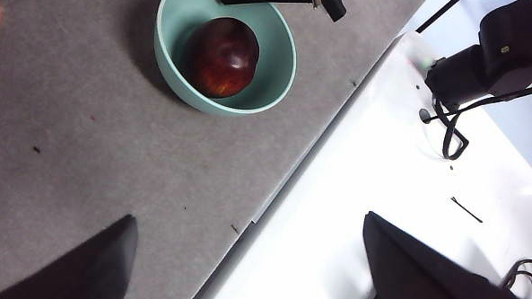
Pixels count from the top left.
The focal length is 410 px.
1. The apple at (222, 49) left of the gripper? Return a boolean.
true
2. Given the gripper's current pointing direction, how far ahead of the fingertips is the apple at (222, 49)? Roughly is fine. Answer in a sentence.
Along the gripper's pointing direction, the apple at (222, 49) lies ahead of the fingertips by 20 centimeters.
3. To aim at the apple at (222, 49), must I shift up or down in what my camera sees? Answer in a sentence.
To face the apple at (222, 49) head-on, the arm should shift in its camera frame up.
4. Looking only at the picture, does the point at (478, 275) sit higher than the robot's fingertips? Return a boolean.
False.
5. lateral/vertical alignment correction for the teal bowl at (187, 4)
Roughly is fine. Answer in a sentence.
To face the teal bowl at (187, 4) head-on, the hand should translate 5 centimeters left and 5 centimeters up.
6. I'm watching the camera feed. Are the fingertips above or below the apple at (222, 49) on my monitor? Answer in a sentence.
The fingertips appear below the apple at (222, 49) in the 2D image.
